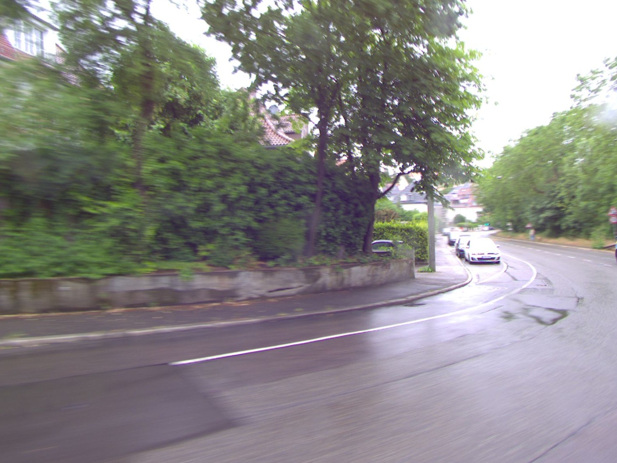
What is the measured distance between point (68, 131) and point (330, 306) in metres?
6.59

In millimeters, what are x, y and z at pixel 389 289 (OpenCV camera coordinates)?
(2386, 1639, 12252)

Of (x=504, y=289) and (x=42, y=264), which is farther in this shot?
(x=504, y=289)

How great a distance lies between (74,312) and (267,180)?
5029 millimetres

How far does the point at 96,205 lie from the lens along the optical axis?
8.91 meters

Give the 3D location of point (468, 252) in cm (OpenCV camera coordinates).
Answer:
(973, 124, 2525)

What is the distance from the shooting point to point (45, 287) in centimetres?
761

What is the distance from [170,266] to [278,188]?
3480 mm

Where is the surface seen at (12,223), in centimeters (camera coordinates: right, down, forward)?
(-586, -15, 843)

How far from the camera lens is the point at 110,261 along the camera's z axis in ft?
27.4

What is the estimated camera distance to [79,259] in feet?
26.3

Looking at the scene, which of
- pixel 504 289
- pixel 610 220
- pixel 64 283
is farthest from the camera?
pixel 610 220

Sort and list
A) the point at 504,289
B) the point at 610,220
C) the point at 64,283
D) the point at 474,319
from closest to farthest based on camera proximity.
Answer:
the point at 64,283 → the point at 474,319 → the point at 504,289 → the point at 610,220

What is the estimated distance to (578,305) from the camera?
31.8ft

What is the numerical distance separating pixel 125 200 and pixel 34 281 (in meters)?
2.11

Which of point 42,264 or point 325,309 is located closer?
point 42,264

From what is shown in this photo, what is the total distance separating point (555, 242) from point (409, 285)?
3406 centimetres

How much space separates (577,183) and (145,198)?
42.1m

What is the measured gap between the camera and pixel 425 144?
13511mm

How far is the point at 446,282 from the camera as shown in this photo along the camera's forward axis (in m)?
14.3

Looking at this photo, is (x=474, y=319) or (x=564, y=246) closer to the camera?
(x=474, y=319)

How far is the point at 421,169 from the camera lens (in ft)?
43.2

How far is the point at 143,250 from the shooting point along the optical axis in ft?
29.1
